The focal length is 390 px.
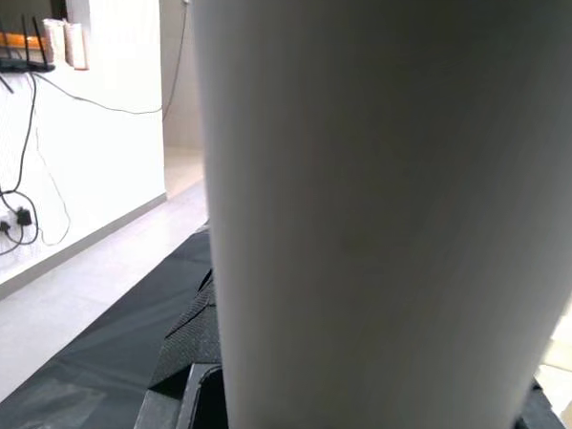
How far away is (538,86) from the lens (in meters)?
0.042

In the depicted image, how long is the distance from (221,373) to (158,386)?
11 millimetres

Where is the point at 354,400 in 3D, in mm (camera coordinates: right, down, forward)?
(11, 28, 59)

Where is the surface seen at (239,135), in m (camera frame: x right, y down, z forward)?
(-0.006, -0.010, 0.049)

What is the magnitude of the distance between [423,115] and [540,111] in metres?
0.013

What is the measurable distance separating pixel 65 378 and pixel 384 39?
412mm

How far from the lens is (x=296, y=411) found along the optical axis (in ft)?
0.203

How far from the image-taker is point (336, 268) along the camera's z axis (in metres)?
0.050

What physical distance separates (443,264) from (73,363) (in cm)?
41.4

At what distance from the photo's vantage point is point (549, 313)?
0.055 meters

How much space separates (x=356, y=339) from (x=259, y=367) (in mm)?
17

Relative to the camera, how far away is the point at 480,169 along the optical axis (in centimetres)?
4.5

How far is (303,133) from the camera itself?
0.046 metres

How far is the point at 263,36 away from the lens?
4.4 cm

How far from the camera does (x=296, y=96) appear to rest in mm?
45

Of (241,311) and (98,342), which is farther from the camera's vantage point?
(98,342)

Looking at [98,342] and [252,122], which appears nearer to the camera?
[252,122]

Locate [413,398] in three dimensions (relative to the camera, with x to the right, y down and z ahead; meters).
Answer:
(0.019, 0.028, 0.058)

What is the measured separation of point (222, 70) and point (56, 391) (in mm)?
391

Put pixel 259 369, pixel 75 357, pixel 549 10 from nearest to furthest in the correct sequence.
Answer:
pixel 549 10
pixel 259 369
pixel 75 357

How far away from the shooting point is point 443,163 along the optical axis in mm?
45

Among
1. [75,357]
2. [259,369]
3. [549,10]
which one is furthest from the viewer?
[75,357]
